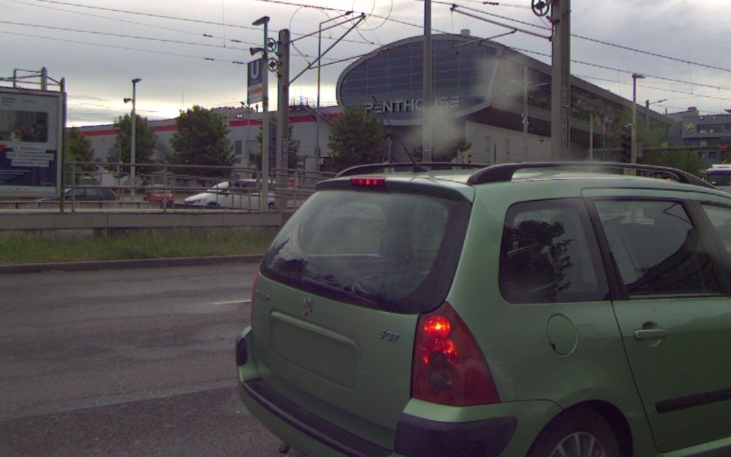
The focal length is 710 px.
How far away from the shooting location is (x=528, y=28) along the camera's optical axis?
65.0ft

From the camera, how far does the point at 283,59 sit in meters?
28.6

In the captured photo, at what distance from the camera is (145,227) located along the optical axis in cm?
1292

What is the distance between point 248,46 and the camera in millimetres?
14762

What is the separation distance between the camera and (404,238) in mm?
2527

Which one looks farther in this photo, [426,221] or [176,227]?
[176,227]

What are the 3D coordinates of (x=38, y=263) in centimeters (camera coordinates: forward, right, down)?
(1006, -479, 50)

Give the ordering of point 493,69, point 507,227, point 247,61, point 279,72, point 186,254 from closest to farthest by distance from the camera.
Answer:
point 507,227 < point 186,254 < point 247,61 < point 279,72 < point 493,69

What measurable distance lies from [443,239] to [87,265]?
8.31m

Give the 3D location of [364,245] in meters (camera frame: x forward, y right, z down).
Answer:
(2.49, -0.01, 0.06)

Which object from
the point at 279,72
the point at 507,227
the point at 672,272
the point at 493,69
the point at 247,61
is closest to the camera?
the point at 507,227

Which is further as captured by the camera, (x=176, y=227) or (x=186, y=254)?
(x=176, y=227)

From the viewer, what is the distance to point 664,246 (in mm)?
3356

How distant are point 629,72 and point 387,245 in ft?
80.6

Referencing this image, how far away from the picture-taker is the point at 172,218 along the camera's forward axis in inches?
542

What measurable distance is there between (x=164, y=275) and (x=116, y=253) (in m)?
1.63

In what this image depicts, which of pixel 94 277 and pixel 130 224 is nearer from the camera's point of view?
pixel 94 277

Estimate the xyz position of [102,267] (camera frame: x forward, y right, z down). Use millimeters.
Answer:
(10110, -3838, 547)

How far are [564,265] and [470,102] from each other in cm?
7525

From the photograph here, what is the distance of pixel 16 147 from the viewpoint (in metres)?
12.1

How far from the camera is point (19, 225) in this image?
12.1m

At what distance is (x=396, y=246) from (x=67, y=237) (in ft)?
36.0

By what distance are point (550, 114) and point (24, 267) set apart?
13924 mm
